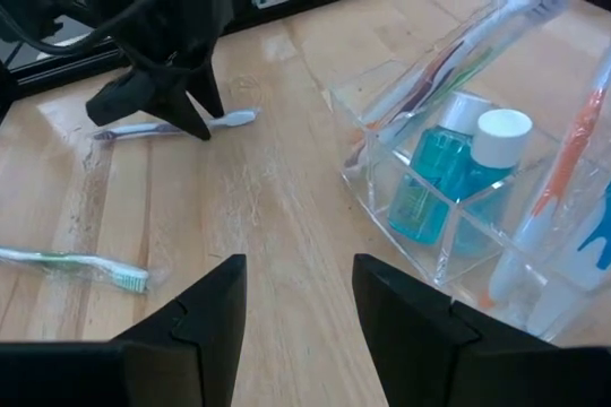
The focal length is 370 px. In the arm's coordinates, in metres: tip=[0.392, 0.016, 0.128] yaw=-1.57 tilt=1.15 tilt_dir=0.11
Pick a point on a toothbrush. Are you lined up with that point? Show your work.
Toothbrush: pixel (238, 118)
Spot straight below the gripper: (340, 399)
Gap right in the picture ≈ -0.065 m
Gap up in the picture ≈ 0.268 m
Picture right, in the arm's axes = (cos(yaw), sin(yaw)) = (cos(-1.57), sin(-1.57)) = (0.001, -1.000)
Picture up, in the arm's axes = (-sin(yaw), cos(yaw)) = (1.000, 0.001)
Move = gap right * picture right + gap up * picture up = -0.065 * (0.001, -1.000) + 0.268 * (1.000, 0.001) = (0.268, 0.065) m
Target = tip + move = (0.392, 0.016) + (0.268, 0.065) = (0.660, 0.081) m
Distance to move = sqrt(0.268^2 + 0.065^2) = 0.276 m
Lined up (within 0.02 m)? 0.276 >= 0.02, so no
